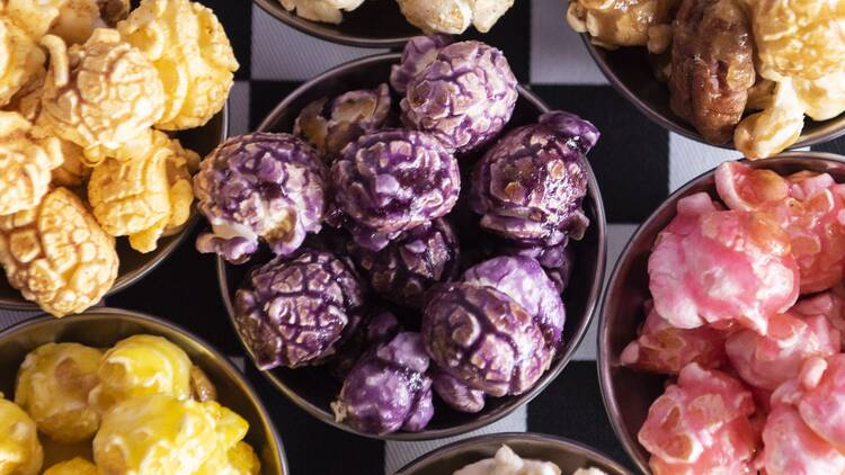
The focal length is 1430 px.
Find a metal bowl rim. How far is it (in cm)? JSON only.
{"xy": [548, 374], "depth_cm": 28.6}
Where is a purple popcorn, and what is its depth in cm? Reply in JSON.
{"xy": [535, 181], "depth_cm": 27.8}
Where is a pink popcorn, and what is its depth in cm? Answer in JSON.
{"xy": [721, 267], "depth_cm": 27.8}
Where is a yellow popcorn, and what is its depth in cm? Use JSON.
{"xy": [100, 95], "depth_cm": 26.6}
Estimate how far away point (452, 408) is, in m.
0.291
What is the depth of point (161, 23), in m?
0.280
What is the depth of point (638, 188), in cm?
32.5
